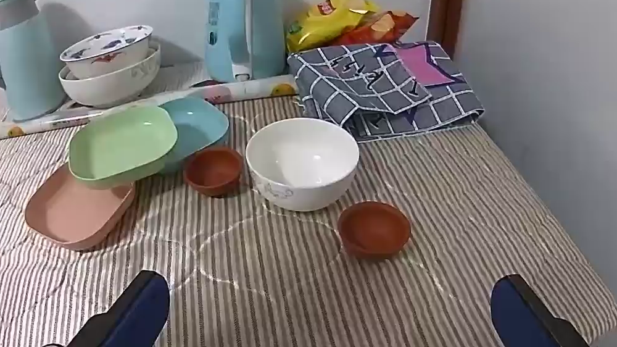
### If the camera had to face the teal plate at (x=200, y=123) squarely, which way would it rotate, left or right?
left

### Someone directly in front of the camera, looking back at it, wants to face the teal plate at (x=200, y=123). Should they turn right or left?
right

